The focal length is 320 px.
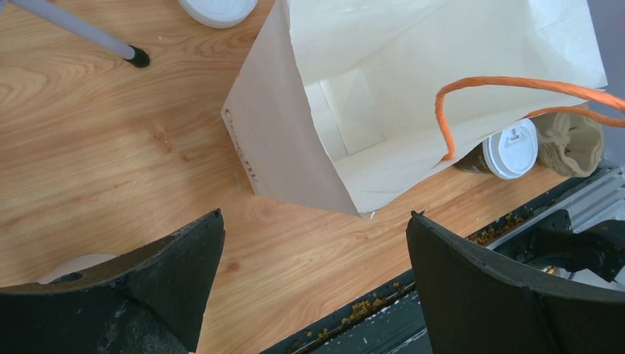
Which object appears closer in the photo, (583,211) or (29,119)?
(29,119)

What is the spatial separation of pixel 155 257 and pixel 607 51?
87.4 centimetres

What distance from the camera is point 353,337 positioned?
446mm

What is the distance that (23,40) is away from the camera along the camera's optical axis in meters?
0.32

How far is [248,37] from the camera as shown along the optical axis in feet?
1.31

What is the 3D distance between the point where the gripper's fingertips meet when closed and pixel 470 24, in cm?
24.4

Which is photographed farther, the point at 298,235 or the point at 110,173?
the point at 298,235

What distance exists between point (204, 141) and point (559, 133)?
535 millimetres

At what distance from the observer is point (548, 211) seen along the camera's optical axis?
59.9 cm

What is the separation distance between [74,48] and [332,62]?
27.3 cm

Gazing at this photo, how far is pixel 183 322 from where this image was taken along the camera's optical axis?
10.3 cm

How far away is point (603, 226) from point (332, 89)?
0.46 metres

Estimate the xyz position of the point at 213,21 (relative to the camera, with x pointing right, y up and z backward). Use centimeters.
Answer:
(-11.7, 17.7, -35.2)

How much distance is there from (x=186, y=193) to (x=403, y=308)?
350 millimetres

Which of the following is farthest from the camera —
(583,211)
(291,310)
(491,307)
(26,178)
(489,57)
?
(583,211)

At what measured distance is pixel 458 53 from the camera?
30.0 centimetres

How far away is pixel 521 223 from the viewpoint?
0.58 m

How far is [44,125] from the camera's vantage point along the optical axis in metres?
0.32

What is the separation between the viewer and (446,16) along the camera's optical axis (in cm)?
29.8

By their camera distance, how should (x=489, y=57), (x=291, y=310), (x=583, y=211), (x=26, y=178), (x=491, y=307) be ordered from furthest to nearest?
(x=583, y=211)
(x=291, y=310)
(x=26, y=178)
(x=489, y=57)
(x=491, y=307)

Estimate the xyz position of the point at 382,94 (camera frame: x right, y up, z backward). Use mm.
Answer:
(90, 121, -446)

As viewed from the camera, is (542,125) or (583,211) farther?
(583,211)

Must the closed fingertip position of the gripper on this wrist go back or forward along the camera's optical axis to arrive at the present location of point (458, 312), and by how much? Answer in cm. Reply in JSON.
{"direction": "back", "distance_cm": 5.3}

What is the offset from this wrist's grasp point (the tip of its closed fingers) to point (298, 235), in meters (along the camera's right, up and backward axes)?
(-0.024, -0.055, -0.270)

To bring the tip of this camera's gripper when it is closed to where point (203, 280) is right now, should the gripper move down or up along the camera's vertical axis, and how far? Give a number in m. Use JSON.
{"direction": "down", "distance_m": 0.021}

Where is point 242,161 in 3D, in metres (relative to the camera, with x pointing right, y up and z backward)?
(-0.089, 0.022, -0.375)

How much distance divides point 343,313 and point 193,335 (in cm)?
37.9
